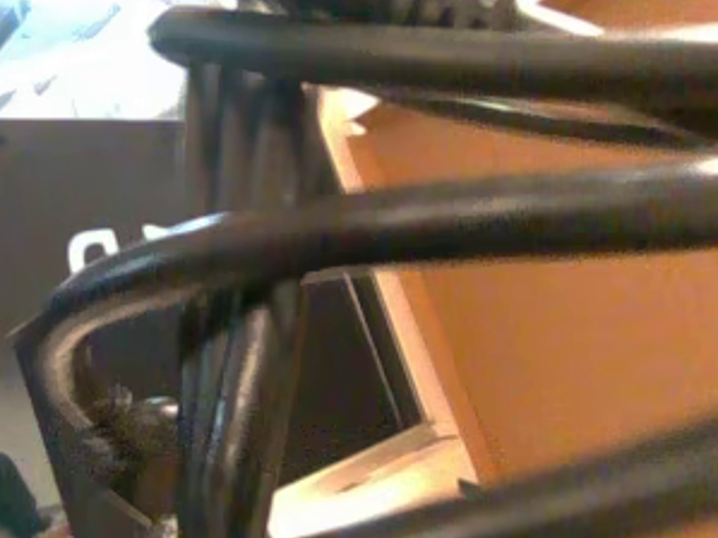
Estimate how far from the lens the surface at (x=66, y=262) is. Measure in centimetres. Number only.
71.8
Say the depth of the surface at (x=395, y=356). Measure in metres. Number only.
1.059
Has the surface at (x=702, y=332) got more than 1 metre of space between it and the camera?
Nope
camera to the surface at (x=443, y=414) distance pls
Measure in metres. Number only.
1.039
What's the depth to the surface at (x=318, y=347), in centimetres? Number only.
95.2
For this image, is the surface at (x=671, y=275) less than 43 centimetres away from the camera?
Nope
